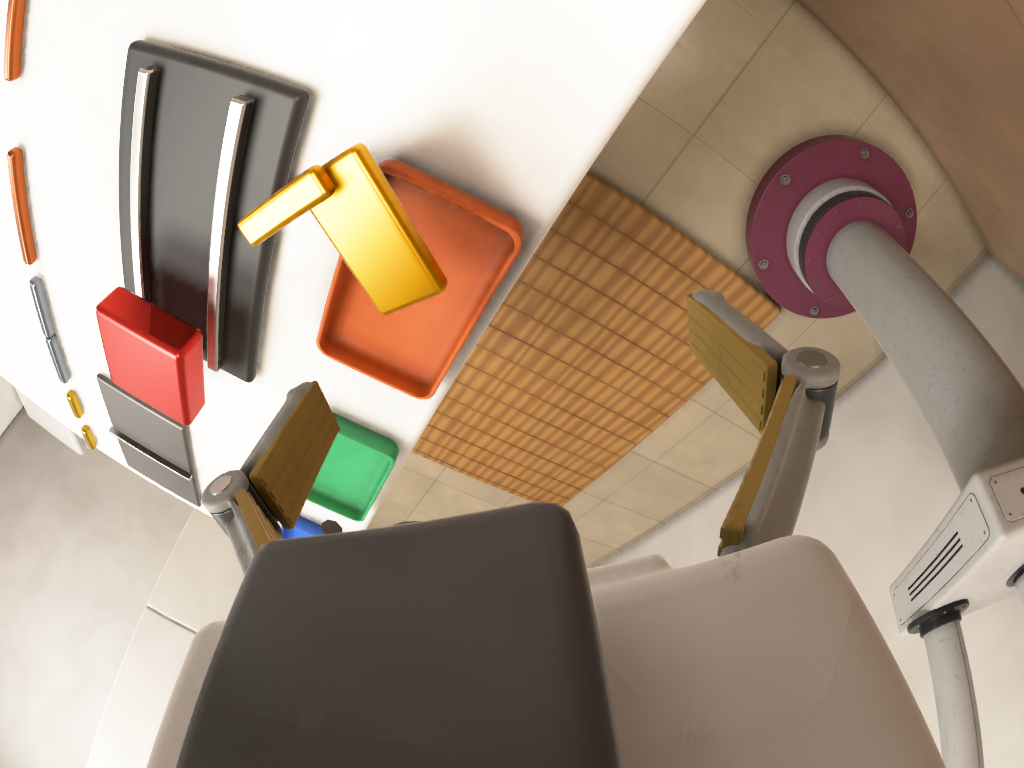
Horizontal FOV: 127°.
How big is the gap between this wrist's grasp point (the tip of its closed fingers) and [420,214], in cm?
9.6

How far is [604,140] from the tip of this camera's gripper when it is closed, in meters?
0.111

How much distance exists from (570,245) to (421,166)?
87.6cm

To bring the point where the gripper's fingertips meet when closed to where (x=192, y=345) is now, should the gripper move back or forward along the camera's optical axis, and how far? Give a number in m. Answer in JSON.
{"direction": "forward", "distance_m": 0.060}

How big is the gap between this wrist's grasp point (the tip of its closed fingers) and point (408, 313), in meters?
0.106

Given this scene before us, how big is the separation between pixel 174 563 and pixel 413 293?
2.105m

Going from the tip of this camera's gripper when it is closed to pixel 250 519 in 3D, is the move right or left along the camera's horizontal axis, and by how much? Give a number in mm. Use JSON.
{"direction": "left", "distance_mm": 65}

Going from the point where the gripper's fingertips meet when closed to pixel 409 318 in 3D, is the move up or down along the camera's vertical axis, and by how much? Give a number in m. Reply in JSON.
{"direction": "up", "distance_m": 0.030}

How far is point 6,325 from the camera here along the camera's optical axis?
1.100ft

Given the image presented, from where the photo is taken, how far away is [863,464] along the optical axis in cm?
105.9

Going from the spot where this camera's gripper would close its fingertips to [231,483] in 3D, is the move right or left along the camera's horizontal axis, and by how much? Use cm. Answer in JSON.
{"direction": "left", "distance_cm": 8.0}

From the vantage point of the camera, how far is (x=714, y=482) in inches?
62.87

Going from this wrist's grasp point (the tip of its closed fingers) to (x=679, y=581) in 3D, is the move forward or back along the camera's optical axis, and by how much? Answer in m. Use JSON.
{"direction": "back", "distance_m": 0.124}

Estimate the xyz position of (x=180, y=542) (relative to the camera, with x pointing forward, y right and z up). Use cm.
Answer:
(159.0, -145.6, -69.6)

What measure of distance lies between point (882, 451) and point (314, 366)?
4.584ft

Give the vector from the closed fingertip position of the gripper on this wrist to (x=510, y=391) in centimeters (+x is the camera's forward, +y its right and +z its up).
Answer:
(120.0, -0.1, -3.0)

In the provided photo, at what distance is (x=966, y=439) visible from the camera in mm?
404

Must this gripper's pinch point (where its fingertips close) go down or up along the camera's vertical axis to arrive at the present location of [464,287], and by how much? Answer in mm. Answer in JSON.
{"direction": "up", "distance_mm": 44}

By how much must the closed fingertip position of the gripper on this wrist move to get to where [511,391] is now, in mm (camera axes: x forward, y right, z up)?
(1200, 2, -30)

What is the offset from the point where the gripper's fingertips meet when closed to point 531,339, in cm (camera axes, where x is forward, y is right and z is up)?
(105.9, 5.6, 11.1)
